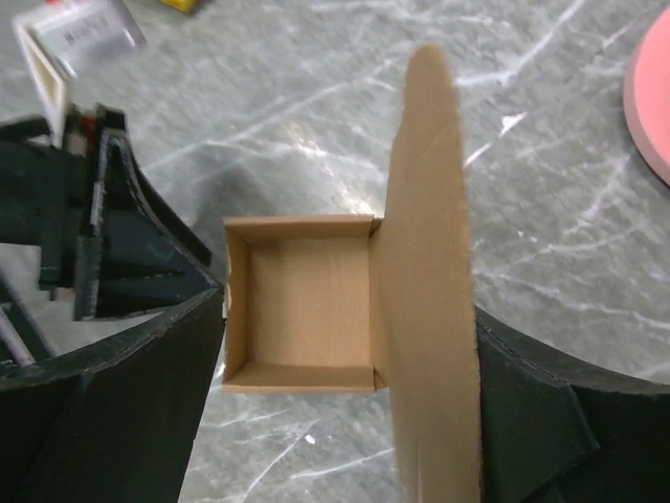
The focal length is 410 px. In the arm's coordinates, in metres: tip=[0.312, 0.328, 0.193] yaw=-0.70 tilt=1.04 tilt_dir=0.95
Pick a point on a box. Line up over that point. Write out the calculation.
Box: pixel (348, 303)
Spot straight below the gripper: (366, 308)
Error right in the image ≈ -0.015 m
Error up in the image ≈ 0.003 m
Image right, in the arm's axes = (cos(yaw), sin(yaw)) = (cos(-0.70), sin(-0.70)) = (0.765, -0.644)
Image up, in the arm's axes = (-sin(yaw), cos(yaw)) = (0.644, 0.765)
Move = error right · image right + error up · image up = -0.015 · (0.765, -0.644) + 0.003 · (0.644, 0.765) = (-0.010, 0.012) m
Target = tip + move = (0.312, 0.328) + (-0.010, 0.012) = (0.302, 0.340) m
Distance to move = √((-0.010)² + 0.012²) = 0.016 m
Lined up to begin with (within 0.02 m)? 0.016 < 0.02, so yes
